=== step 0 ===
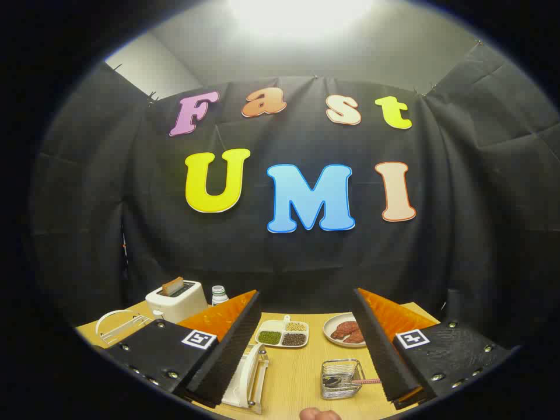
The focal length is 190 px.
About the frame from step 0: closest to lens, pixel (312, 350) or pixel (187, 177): pixel (312, 350)
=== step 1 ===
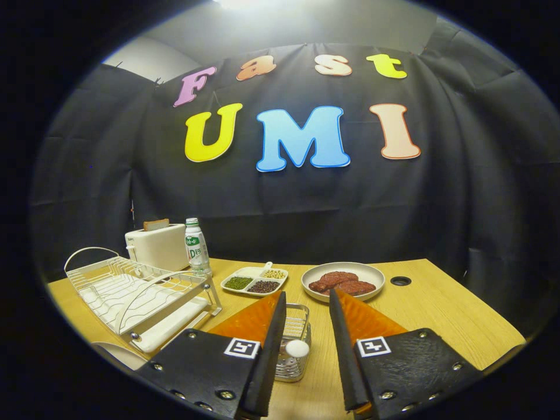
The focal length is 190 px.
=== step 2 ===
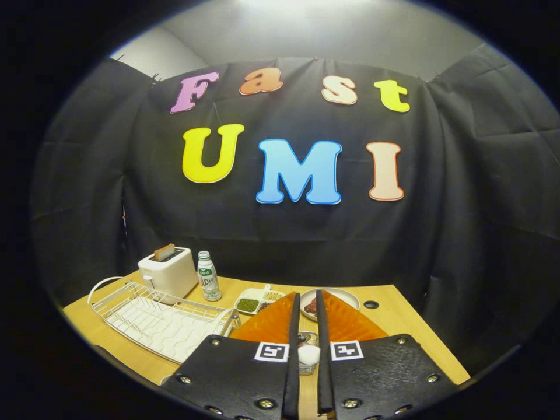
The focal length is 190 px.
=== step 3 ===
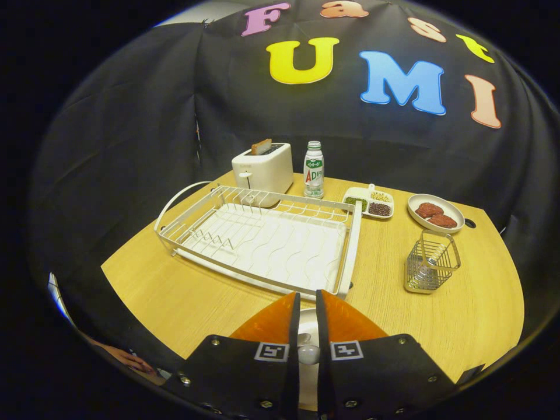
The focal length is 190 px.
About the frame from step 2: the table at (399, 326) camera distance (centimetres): 35.5
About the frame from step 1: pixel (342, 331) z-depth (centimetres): 7.8
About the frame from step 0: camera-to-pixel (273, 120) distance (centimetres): 77.1
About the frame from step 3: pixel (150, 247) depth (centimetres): 43.9
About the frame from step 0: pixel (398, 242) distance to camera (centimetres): 65.9
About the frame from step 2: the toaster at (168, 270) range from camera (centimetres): 47.5
